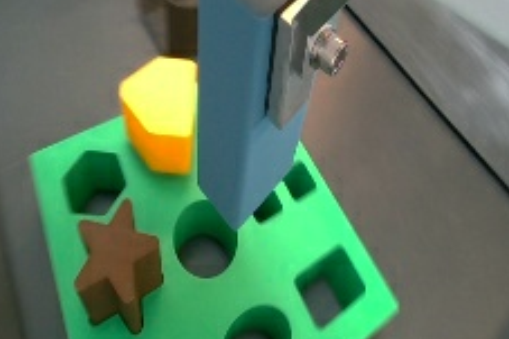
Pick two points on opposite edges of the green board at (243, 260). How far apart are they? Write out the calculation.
Actual size: about 23.7 cm
Opposite edges: (62, 301), (355, 235)
Apparent size = sqrt((355 - 62)^2 + (301 - 235)^2) = 300 px
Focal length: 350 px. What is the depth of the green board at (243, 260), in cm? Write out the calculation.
Depth = focal length * actual size / apparent size = 350 * 23.7 / 300 = 27.6 cm
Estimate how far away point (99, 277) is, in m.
0.212
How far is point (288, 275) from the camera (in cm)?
28.1
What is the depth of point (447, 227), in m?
0.376
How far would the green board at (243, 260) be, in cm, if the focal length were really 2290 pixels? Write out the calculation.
Depth = focal length * actual size / apparent size = 2290 * 23.7 / 300 = 180.9 cm
